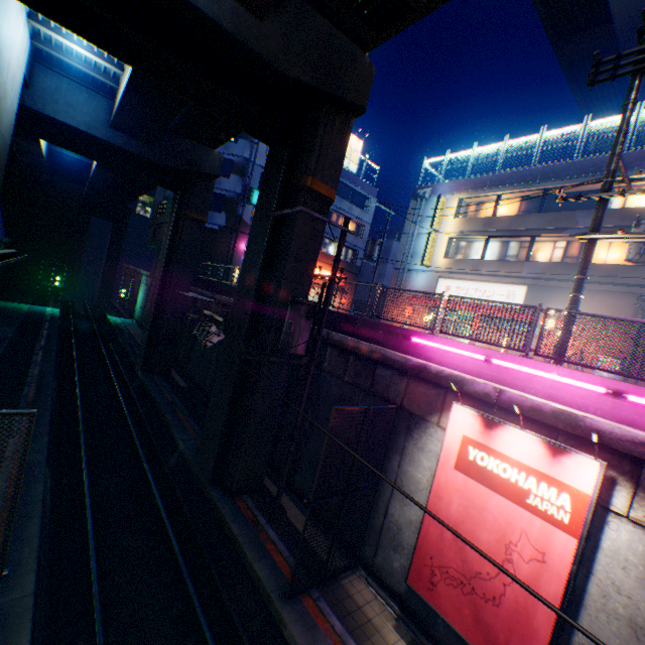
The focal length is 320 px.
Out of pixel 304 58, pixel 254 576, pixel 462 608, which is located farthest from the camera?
pixel 304 58

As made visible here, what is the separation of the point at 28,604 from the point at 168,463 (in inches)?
303

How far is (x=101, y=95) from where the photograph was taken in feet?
55.5

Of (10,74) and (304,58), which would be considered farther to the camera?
(10,74)

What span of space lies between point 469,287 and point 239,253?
62.2ft

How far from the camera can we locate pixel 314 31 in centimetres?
924

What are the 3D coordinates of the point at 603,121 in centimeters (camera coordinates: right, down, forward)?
(1569, -1124, 1803)

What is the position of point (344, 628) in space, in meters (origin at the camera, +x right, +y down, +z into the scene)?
(0.50, 7.07, 7.45)

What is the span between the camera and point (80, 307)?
4641 cm

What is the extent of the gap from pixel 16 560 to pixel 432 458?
9.84 m

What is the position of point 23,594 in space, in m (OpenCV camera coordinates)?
(-6.06, 5.51, 6.54)

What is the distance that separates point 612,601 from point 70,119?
84.7 ft

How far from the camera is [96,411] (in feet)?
56.8

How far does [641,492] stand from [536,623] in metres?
2.90

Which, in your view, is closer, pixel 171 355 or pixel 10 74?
pixel 10 74

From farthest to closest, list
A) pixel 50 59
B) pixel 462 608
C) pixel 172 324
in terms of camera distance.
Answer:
pixel 172 324, pixel 50 59, pixel 462 608

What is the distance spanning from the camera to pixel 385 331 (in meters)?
10.4

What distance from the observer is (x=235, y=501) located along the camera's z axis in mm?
10945

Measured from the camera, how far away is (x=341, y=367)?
440 inches

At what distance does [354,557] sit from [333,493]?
3.05 m

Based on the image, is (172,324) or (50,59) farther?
(172,324)

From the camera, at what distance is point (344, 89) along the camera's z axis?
1018cm

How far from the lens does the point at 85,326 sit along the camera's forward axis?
1422 inches
